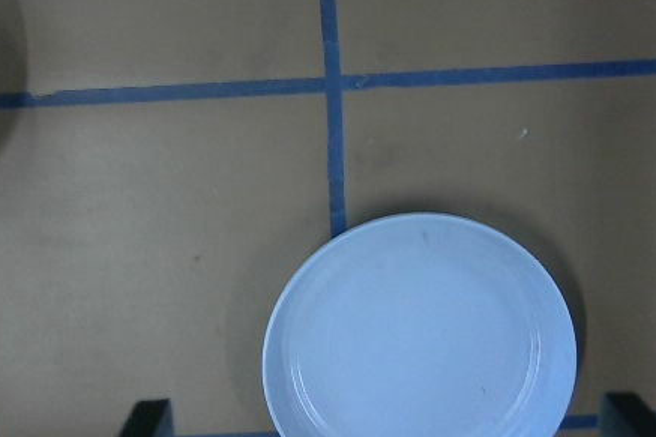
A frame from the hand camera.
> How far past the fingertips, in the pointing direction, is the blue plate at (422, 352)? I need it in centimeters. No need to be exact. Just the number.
30
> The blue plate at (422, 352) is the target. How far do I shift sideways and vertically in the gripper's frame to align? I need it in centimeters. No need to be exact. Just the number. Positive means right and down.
[5, 10]
